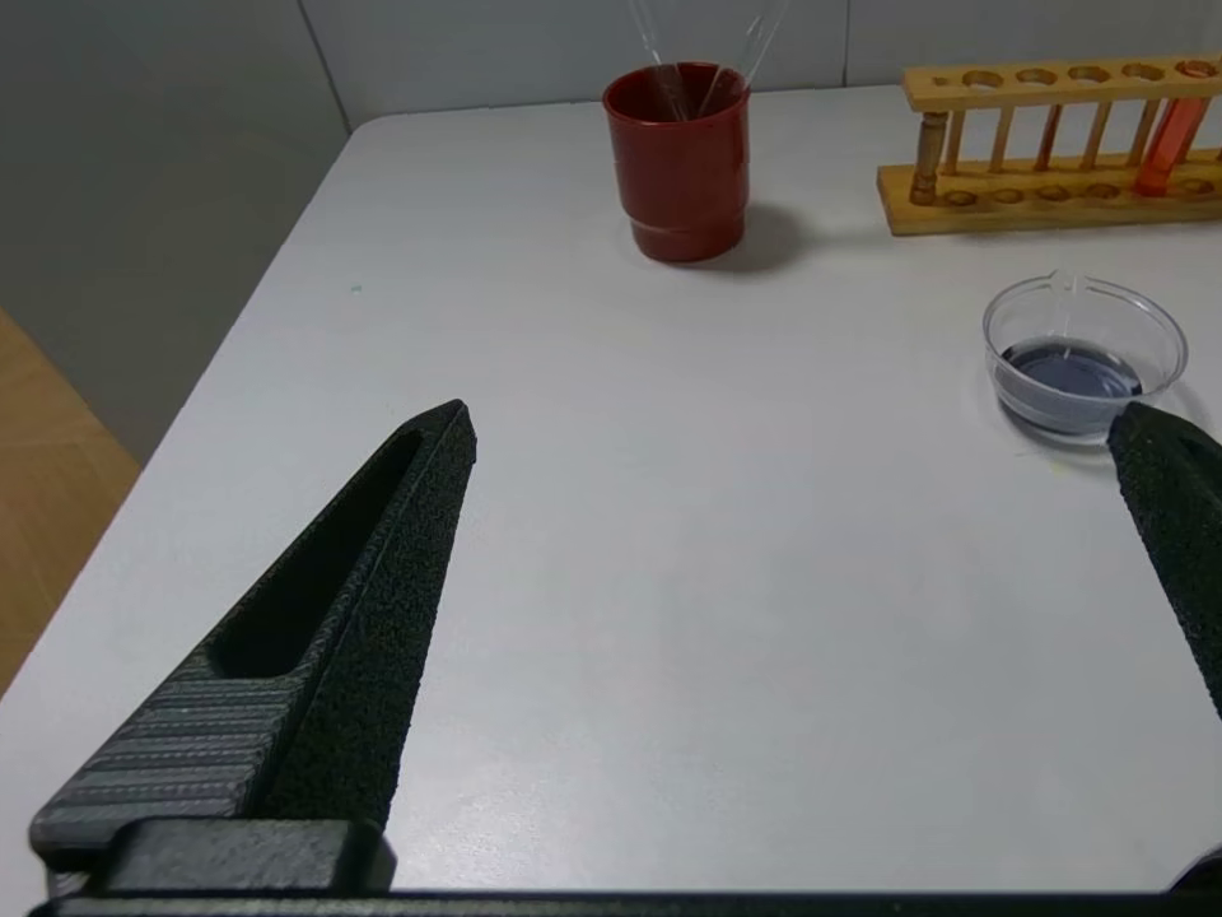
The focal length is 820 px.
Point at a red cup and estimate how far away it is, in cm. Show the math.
Pixel: (679, 157)
Opposite edges: (617, 171), (748, 153)
Span in the image = sqrt((748 - 617)^2 + (171 - 153)^2) = 132 px
True span: about 7.4 cm
Depth = focal length * true span / span in the image = 820 * 7.4 / 132 = 46.0 cm
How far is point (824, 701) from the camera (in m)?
0.30
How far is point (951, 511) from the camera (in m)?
0.36
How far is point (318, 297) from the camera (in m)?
0.48
